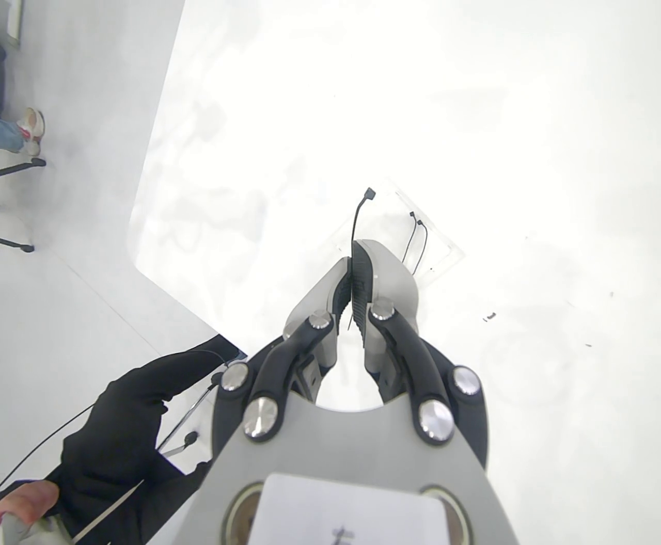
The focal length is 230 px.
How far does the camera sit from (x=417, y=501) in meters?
0.04

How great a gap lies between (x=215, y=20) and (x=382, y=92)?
23.1cm

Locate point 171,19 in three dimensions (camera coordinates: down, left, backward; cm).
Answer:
(-111.7, 84.9, -108.8)

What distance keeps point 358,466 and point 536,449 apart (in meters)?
0.27

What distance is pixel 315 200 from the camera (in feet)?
0.84

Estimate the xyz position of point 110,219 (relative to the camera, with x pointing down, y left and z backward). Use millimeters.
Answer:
(-210, 1425, -1367)

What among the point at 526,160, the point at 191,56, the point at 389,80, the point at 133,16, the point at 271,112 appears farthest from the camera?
the point at 133,16

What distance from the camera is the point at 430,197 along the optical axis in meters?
0.22

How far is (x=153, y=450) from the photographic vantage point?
2.285 feet

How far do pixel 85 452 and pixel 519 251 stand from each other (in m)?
1.06

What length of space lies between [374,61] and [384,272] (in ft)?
0.76

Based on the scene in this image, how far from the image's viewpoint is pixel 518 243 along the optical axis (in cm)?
20.3

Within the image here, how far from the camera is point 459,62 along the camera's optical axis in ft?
0.66

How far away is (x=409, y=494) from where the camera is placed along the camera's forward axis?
46mm

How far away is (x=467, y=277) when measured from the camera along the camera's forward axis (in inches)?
8.55

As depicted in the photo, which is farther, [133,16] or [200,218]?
[133,16]

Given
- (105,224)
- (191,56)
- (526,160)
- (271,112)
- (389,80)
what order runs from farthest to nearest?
(105,224), (191,56), (271,112), (389,80), (526,160)

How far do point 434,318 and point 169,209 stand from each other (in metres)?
0.37

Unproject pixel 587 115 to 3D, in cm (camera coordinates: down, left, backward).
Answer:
(-10.9, -18.6, -18.0)

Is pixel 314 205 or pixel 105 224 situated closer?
pixel 314 205

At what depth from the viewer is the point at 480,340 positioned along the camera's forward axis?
219 millimetres

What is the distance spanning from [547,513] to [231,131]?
52.1cm

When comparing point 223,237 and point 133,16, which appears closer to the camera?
point 223,237
